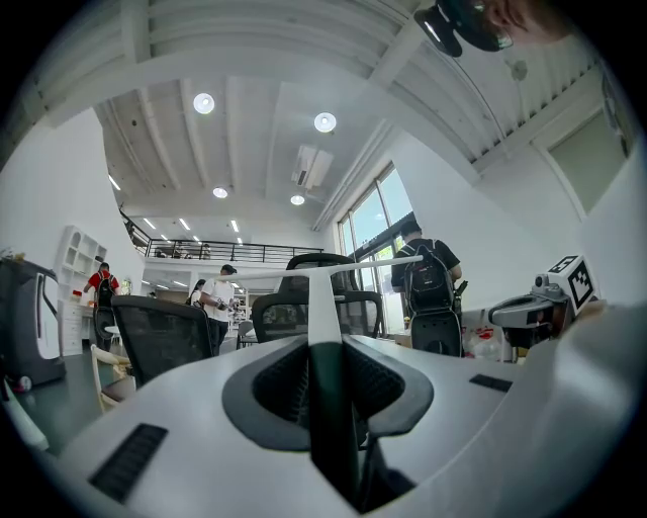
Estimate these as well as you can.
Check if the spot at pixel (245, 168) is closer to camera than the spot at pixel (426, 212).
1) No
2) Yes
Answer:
1) No
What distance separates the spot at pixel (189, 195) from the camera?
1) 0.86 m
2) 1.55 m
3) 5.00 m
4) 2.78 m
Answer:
3) 5.00 m
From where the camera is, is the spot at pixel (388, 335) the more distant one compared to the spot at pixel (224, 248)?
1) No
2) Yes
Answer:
1) No
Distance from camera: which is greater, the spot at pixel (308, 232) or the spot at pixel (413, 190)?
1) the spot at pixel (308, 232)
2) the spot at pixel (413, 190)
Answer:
1) the spot at pixel (308, 232)
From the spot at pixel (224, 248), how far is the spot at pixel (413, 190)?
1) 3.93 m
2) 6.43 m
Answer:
2) 6.43 m
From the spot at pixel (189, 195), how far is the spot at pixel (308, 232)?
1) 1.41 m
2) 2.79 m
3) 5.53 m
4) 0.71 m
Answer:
3) 5.53 m
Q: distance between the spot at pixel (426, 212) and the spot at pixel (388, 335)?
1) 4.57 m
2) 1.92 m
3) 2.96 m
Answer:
3) 2.96 m
